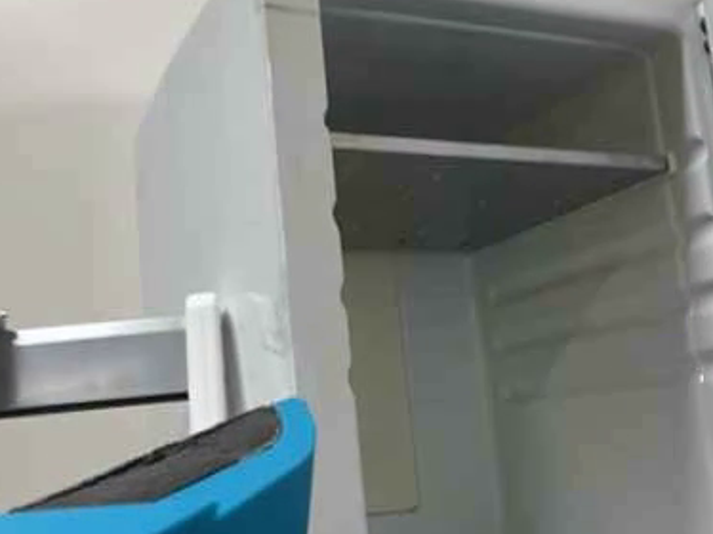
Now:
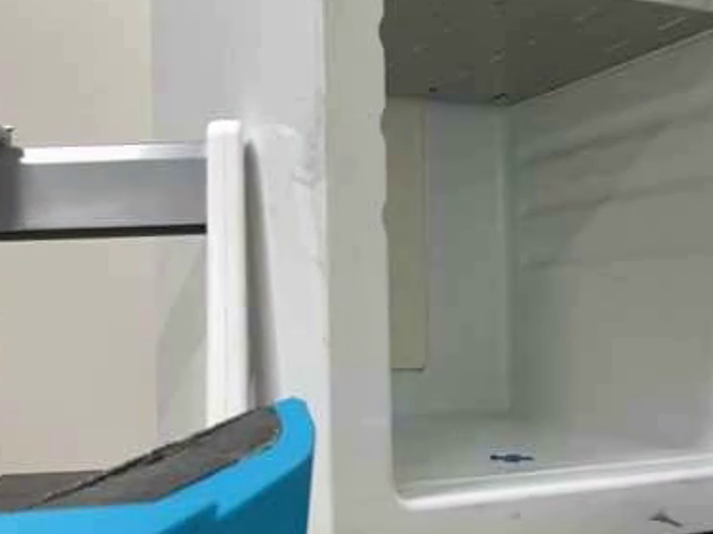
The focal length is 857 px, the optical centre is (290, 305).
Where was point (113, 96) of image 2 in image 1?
[108, 257]
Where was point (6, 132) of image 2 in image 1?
[1, 318]
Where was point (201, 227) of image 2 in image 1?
[183, 395]
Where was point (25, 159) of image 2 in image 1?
[18, 341]
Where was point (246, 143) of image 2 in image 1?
[223, 313]
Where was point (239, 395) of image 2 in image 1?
out of view
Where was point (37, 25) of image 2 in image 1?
[35, 198]
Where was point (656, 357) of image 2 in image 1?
[637, 489]
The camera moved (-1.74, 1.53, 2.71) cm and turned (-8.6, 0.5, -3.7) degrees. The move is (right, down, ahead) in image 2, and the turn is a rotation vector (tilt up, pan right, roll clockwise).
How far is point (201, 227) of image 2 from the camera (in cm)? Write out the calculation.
Same point in image 1: (183, 395)
Lens distortion: small
With the camera's turn undone = (183, 395) rotated by (8.6, -0.5, 3.7) degrees = (174, 259)
Disparity in y = 259 − 227 = 32 px
Pixels from centre = 259 − 305 = -46 px
Depth = (focal length × move down − pixels from centre × move ahead) ÷ disparity = (857 × 1.53 − (-46) × 2.71) ÷ 32 = (1311.21 − (-124.66)) ÷ 32 = 1435.87 ÷ 32 = 44.9 cm
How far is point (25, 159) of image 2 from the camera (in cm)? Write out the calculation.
Same point in image 1: (18, 341)
Lens distortion: small
With the camera's turn undone = (18, 341) rotated by (8.6, -0.5, 3.7) degrees = (10, 194)
Disparity in y = 194 − 159 = 35 px
Pixels from centre = 194 − 305 = -111 px
Depth = (focal length × move down − pixels from centre × move ahead) ÷ disparity = (857 × 1.53 − (-111) × 2.71) ÷ 35 = (1311.21 − (-300.81)) ÷ 35 = 1612.02 ÷ 35 = 46.1 cm
